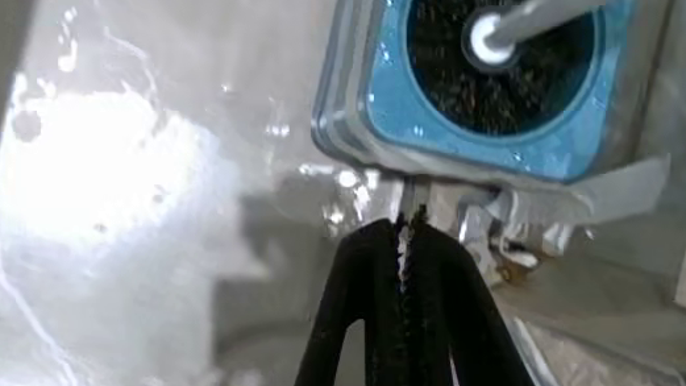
Q1. Length of the straight line joining pixel (271, 135) and the toilet brush @ (501, 33)? Roughly is fine. Tell me briefly.
A1. Estimated: 20 centimeters.

Q2. The toilet brush @ (501, 33) — depth? Roughly is fine. Tell me briefly.
A2. Estimated at 34 centimeters.

Q3. I need to know if pixel (402, 106) is closer than 70 centimeters to the camera.
A3. yes

